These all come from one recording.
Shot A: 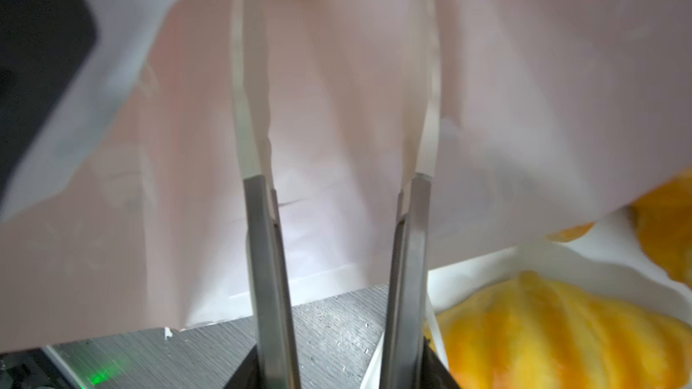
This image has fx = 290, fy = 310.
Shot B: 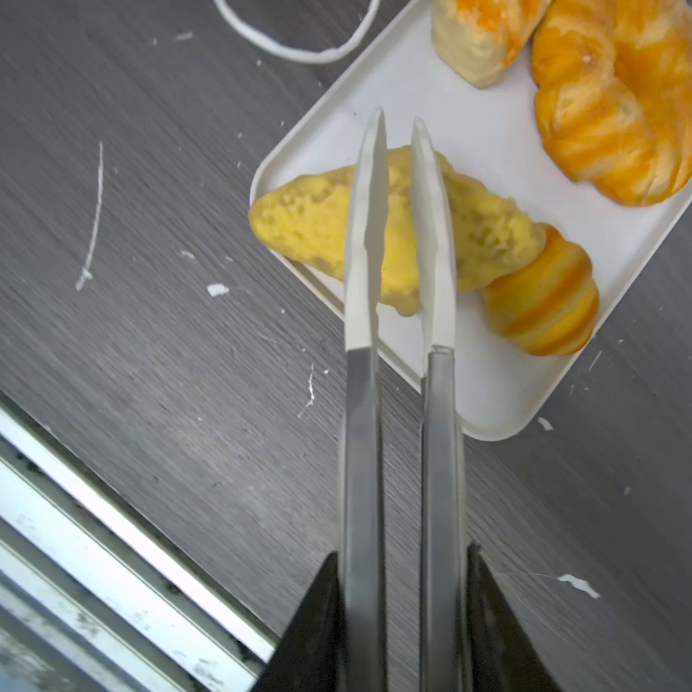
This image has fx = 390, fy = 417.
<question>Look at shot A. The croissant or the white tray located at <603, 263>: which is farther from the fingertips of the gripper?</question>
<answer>white tray</answer>
